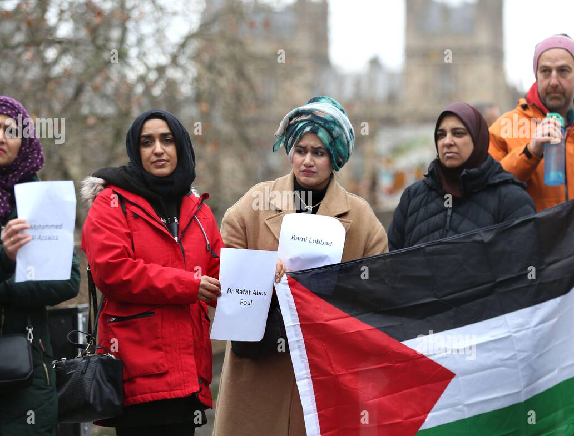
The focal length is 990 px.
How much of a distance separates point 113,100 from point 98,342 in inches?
387

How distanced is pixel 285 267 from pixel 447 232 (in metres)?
0.93

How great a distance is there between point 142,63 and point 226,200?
2959 millimetres

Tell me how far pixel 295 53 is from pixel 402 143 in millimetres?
47700

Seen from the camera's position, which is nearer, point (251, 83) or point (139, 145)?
point (139, 145)

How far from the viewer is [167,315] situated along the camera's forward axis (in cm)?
431

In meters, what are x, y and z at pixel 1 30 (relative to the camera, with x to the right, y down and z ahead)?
(-3.32, -2.18, 11.53)

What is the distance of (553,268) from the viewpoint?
198 inches

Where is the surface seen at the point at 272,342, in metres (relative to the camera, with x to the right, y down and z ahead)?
(-0.07, 0.58, 4.60)

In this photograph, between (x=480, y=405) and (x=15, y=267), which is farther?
(x=480, y=405)

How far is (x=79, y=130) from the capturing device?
495 inches

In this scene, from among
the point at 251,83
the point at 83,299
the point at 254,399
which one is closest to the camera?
the point at 254,399

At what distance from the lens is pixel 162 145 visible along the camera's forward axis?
4454 mm

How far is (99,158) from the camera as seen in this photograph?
13269mm

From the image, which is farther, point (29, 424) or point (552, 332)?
point (552, 332)

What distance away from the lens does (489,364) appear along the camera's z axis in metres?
4.80

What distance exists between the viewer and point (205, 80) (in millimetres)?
15851

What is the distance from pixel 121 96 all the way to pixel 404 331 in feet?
32.1

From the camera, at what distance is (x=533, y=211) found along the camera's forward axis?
5.04m

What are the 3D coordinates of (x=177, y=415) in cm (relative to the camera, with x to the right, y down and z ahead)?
(-47, 86, 429)

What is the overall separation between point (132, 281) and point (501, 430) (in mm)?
1924

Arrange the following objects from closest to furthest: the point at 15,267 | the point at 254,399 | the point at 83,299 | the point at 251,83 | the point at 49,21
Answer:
the point at 15,267 < the point at 254,399 < the point at 83,299 < the point at 49,21 < the point at 251,83

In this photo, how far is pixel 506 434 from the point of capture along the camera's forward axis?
4750mm
